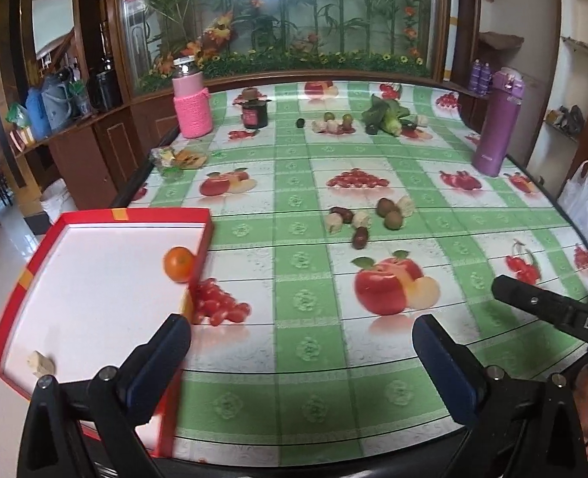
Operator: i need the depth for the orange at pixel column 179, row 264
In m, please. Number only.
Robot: 0.236
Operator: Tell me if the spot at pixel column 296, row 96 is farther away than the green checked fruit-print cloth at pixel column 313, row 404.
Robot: Yes.
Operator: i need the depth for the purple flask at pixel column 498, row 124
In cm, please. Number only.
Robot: 33.5
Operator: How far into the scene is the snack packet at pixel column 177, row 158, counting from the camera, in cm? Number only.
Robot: 41.6
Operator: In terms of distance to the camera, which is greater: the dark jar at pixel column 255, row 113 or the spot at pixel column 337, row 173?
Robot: dark jar at pixel column 255, row 113
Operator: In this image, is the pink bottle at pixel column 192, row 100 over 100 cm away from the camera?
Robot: No.
